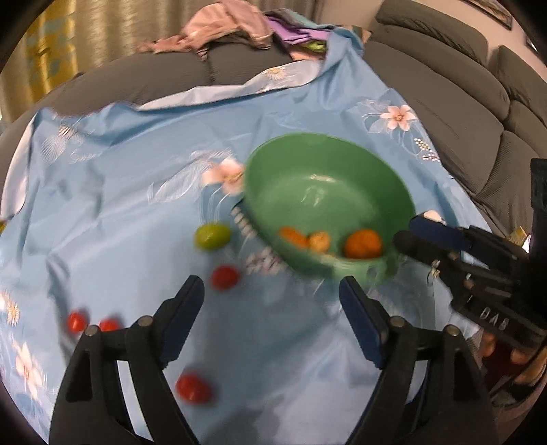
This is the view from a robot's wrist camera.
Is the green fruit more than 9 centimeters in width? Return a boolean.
false
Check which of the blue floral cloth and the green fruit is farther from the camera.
the blue floral cloth
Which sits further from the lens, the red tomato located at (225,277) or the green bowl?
The green bowl sits farther back.
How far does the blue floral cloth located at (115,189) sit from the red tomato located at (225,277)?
Approximately 24.6 centimeters.
